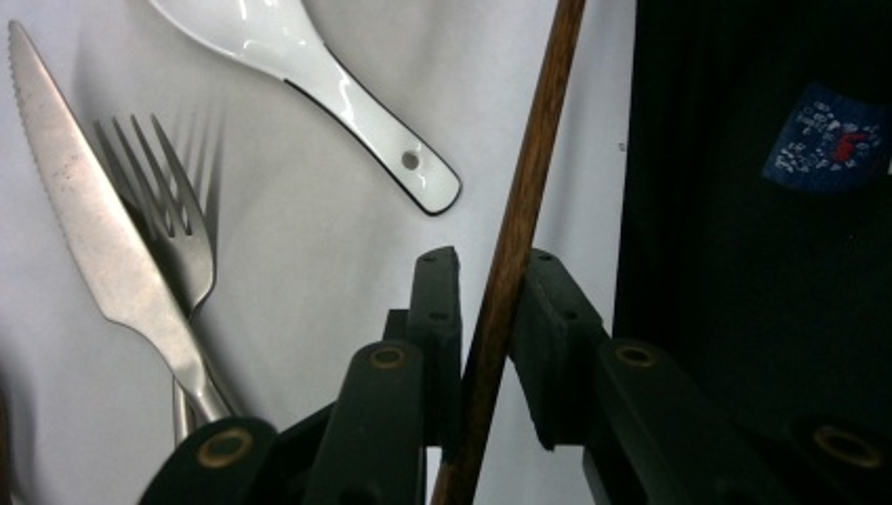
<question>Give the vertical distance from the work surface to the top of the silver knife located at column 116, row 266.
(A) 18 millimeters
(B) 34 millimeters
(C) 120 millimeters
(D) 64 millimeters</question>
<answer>(A)</answer>
